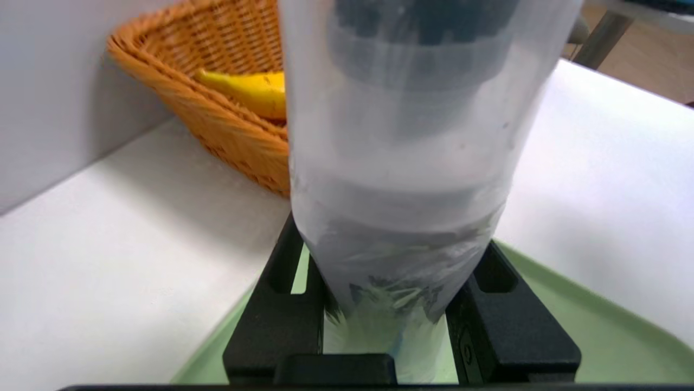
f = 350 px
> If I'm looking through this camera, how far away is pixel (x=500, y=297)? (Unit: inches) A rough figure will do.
about 4 inches
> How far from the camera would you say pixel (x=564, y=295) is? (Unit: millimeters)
about 248 millimeters
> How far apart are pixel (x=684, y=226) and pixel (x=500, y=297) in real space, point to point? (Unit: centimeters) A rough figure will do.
about 33 centimeters
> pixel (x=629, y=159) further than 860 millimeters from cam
no
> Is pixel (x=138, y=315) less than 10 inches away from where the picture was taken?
yes
